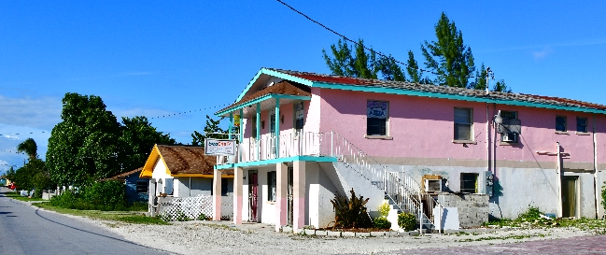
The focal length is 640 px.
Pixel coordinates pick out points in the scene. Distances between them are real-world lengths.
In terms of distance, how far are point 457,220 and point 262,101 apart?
799cm

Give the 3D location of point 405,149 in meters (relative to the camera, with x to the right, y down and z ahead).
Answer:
(3.69, 0.80, 23.01)

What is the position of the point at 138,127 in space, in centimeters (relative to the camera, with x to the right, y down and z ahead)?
(-1358, 0, 5324)

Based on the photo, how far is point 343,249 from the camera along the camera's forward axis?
1533cm

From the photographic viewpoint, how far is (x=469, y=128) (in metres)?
24.7

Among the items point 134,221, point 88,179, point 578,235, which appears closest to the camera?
point 578,235

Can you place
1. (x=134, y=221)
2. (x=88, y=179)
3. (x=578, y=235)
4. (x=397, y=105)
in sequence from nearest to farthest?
1. (x=578, y=235)
2. (x=397, y=105)
3. (x=134, y=221)
4. (x=88, y=179)

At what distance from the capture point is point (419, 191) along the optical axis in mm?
22478

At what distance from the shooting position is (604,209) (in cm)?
2694

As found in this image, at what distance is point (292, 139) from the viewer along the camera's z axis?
22540mm

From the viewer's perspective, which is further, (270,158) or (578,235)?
(270,158)

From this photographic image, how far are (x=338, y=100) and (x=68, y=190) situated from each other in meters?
37.8

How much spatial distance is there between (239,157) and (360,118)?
6128mm

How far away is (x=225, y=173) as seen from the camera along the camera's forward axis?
32047 millimetres

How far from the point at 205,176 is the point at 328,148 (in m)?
14.9

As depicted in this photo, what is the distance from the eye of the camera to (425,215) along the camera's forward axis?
2100 cm

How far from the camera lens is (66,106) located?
5236cm

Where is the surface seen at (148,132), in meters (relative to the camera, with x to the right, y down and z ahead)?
(-12.88, 0.39, 53.82)

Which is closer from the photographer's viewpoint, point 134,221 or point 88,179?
point 134,221

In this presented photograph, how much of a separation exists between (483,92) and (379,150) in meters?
6.42

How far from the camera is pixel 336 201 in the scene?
21.5 meters

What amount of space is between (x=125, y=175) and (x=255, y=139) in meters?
20.4
